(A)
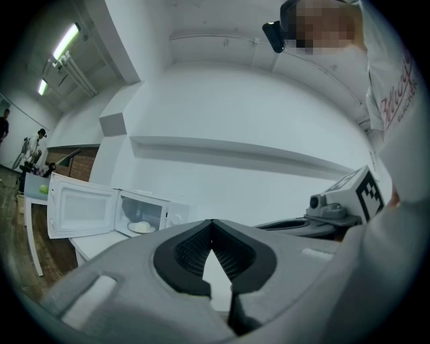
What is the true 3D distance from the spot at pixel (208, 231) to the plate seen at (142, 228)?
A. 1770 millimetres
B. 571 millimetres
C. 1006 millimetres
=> B.
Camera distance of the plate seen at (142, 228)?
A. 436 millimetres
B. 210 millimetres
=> A.
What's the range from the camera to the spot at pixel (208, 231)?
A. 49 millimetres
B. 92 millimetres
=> B.
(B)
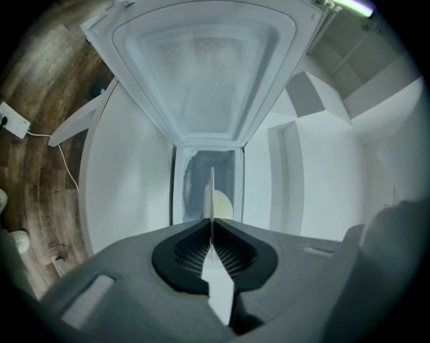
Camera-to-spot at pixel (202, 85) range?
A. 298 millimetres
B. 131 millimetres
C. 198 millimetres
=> B.
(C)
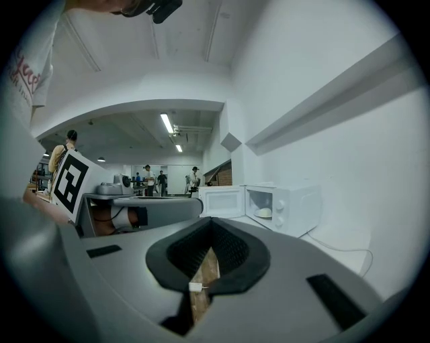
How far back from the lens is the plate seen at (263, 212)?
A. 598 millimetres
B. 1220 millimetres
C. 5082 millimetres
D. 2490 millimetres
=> A.
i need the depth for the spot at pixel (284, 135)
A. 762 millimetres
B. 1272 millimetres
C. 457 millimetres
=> A.
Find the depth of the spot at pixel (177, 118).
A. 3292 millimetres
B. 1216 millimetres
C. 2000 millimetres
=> A.
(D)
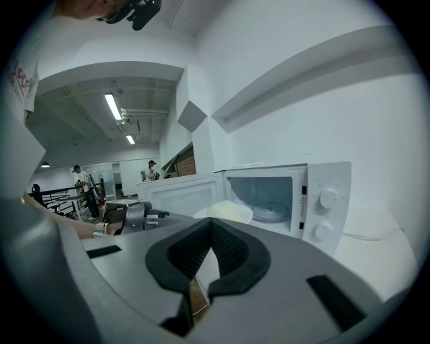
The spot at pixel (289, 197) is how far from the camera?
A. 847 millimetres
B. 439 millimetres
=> B.
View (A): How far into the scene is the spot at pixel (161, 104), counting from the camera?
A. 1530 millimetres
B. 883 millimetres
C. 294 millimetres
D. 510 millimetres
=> B.
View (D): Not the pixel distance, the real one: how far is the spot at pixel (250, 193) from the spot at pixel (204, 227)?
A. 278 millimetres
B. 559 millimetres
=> B.
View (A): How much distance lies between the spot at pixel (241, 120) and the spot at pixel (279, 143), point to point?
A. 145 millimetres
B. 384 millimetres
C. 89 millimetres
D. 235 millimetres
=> B.
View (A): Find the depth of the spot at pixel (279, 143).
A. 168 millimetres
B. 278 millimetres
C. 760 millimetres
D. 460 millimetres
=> C.
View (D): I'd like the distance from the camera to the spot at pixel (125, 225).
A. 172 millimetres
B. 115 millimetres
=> B.
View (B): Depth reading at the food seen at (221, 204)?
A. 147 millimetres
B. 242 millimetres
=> A.
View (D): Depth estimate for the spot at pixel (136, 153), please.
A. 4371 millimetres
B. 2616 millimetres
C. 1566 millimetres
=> A.
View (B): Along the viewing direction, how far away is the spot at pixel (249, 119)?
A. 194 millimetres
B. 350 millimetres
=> A.
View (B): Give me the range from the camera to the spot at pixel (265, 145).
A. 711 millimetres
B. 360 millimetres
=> A.
